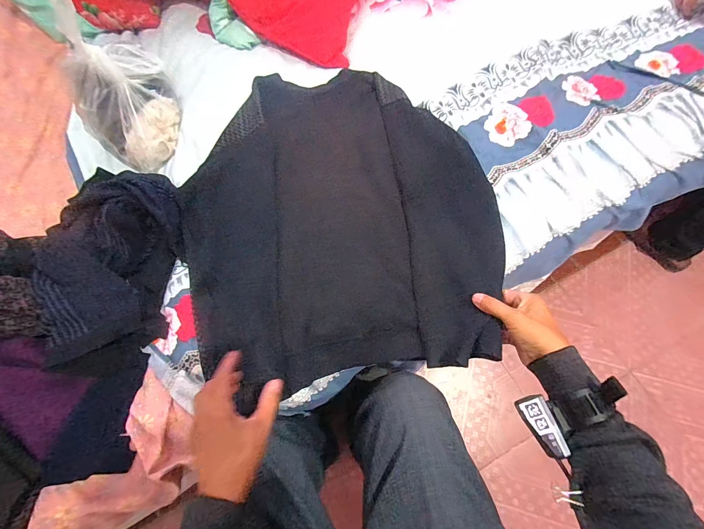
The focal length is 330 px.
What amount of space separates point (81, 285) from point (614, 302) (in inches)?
52.29

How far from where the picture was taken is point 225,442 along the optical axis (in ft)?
1.242

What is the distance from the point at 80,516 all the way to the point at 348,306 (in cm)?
49.3

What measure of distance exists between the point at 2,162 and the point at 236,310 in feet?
1.856

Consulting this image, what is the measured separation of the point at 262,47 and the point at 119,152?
1.301 feet

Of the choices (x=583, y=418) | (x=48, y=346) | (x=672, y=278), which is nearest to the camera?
(x=583, y=418)

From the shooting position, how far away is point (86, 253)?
51.3 cm

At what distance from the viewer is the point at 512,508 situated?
0.864m

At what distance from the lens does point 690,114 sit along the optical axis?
2.160ft

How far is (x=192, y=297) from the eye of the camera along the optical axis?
56.3cm

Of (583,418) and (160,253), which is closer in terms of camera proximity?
(583,418)

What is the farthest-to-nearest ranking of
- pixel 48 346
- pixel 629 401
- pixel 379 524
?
pixel 629 401 > pixel 48 346 > pixel 379 524

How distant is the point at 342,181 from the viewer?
24.10 inches

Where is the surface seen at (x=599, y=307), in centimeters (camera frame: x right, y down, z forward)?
(76.0, 13.1, 102.1)

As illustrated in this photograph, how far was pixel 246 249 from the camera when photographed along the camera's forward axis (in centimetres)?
56.6

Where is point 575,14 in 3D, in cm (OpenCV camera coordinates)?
(50.1, -56.2, 74.5)

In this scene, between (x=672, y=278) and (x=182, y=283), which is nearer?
(x=182, y=283)

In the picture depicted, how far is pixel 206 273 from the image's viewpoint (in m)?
0.569

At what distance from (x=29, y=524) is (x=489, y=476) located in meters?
0.951

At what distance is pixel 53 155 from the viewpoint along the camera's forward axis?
0.678m

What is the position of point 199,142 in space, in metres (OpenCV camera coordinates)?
(-0.319, -0.255, 0.695)

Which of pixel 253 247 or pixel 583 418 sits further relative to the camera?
pixel 253 247

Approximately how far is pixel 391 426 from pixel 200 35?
901mm
